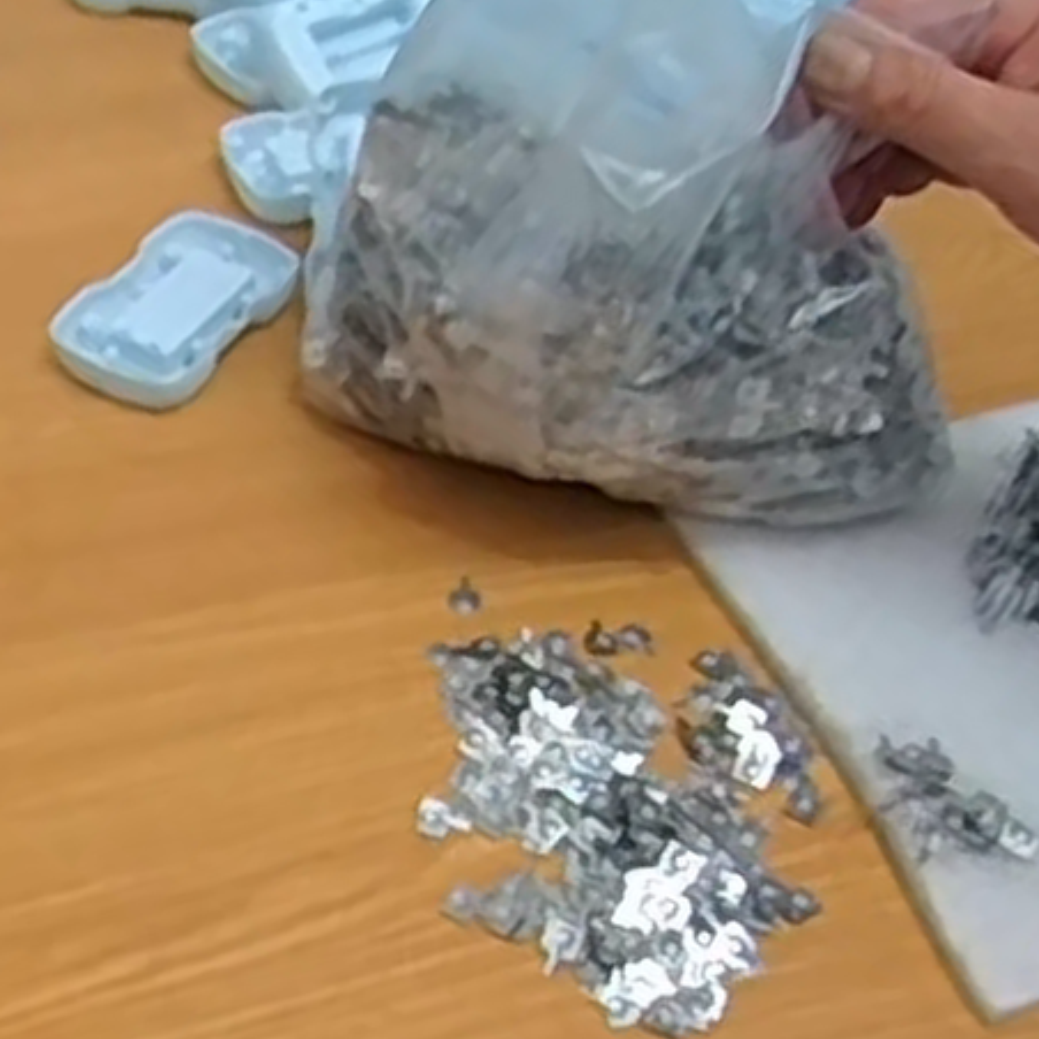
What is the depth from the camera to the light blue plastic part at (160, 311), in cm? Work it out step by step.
Opposite edges: (91, 391), (256, 226)
Physical size parallel to the image plane ≈ 8.1 cm
Apparent size = √((256 - 91)² + (391 - 226)²) = 233 px
Focal length ≈ 1710 px
Depth = focal length × physical size / apparent size = 1710 × 8.1 / 233 = 59.4 cm
